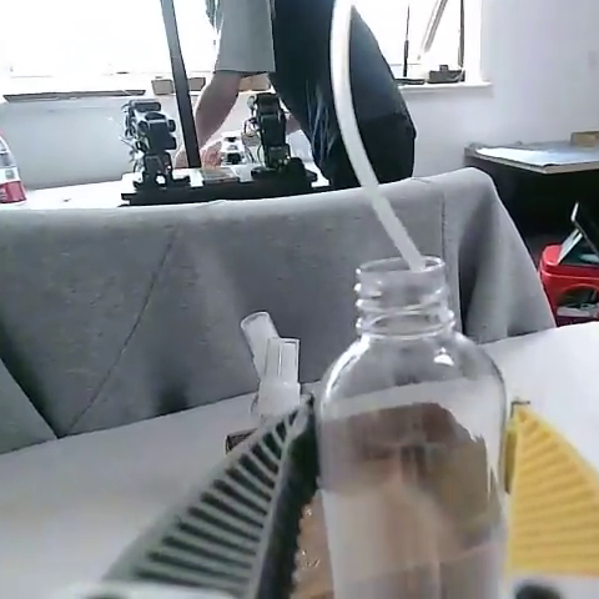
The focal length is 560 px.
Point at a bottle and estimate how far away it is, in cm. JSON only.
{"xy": [412, 399], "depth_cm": 11.0}
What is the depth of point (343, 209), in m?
0.510
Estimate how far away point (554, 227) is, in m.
2.194
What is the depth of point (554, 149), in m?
2.244
